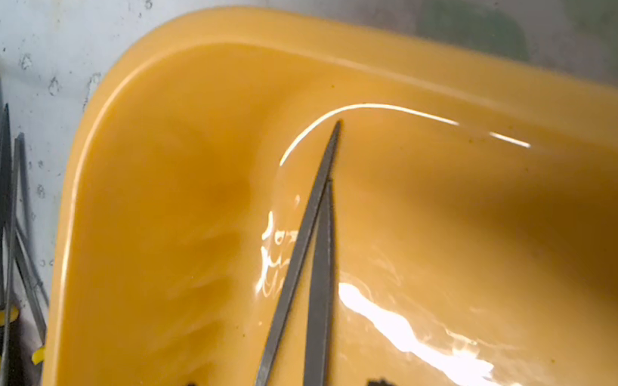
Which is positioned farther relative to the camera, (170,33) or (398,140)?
(398,140)

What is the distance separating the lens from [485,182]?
0.13 meters

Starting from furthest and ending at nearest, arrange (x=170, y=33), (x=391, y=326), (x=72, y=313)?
(x=391, y=326), (x=72, y=313), (x=170, y=33)

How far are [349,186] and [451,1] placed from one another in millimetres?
53

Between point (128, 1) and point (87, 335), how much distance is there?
0.376 feet

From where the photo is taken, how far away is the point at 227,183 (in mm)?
146

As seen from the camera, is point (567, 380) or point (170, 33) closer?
point (170, 33)

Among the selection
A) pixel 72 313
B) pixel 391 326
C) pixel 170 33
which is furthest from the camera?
pixel 391 326

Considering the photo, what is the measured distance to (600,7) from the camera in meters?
0.11

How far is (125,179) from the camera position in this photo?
116mm

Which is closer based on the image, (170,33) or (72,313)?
(170,33)

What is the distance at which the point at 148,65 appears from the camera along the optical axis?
3.74 inches

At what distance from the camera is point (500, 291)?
0.433 feet

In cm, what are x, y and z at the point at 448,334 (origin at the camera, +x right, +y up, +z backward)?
(3.5, -3.2, -14.1)

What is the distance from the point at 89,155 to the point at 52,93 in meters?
0.13

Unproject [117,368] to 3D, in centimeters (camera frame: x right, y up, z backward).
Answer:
(-5.1, -4.2, -13.8)

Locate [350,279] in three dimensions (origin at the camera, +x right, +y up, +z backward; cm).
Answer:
(1.1, -2.2, -15.1)

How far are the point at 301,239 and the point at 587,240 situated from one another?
0.07 metres

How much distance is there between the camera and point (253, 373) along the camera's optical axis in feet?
0.57

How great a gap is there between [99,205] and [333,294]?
72 millimetres

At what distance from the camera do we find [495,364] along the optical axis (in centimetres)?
13.6

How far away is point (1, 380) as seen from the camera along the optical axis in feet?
0.78

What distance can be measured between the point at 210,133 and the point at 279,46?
53 millimetres
